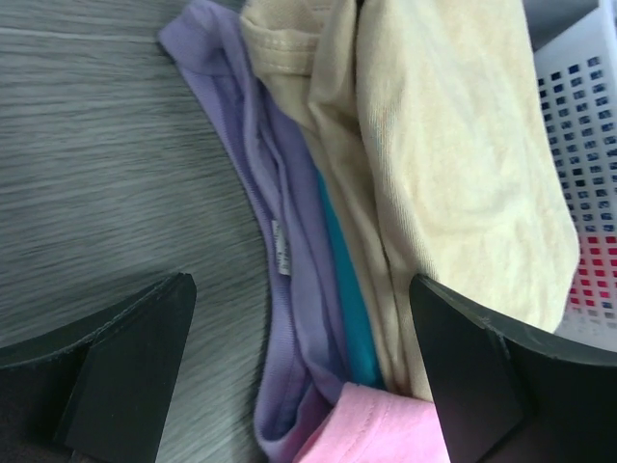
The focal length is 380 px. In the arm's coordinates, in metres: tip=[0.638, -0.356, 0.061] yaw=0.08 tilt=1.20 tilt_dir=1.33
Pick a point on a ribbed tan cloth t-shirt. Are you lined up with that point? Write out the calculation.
Ribbed tan cloth t-shirt: at (410, 95)
Going straight down, the gripper lands at: (255, 284)
Offset right in the picture ≈ 0.004 m
Offset up in the picture ≈ 0.057 m
Picture right, in the arm's axes = (cos(yaw), sin(yaw)) = (cos(0.08), sin(0.08)) = (0.997, 0.080)
Picture up, in the arm's axes = (-sin(yaw), cos(yaw)) = (-0.080, 0.997)
Move = offset right × picture right + offset up × picture up = 0.004 × (0.997, 0.080) + 0.057 × (-0.080, 0.997) = (-0.001, 0.057) m
Target = tip + move = (0.638, -0.356) + (-0.001, 0.057) = (0.637, -0.299) m
Length of the move = √((-0.001)² + 0.057²) = 0.057 m
Lined up (within 0.02 m)? 0.057 ≥ 0.02, so no
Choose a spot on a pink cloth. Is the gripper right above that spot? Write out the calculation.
Pink cloth: at (373, 426)
Going straight down, the gripper lands at: (255, 284)
Offset right in the picture ≈ 0.033 m
Offset up in the picture ≈ -0.059 m
Picture right, in the arm's axes = (cos(yaw), sin(yaw)) = (cos(0.08), sin(0.08)) = (0.997, 0.080)
Picture up, in the arm's axes = (-sin(yaw), cos(yaw)) = (-0.080, 0.997)
Move = offset right × picture right + offset up × picture up = 0.033 × (0.997, 0.080) + (-0.059) × (-0.080, 0.997) = (0.038, -0.056) m
Target = tip + move = (0.638, -0.356) + (0.038, -0.056) = (0.676, -0.412) m
Length of the move = √(0.038² + (-0.056)²) = 0.068 m
Lined up (within 0.02 m)? 0.068 ≥ 0.02, so no
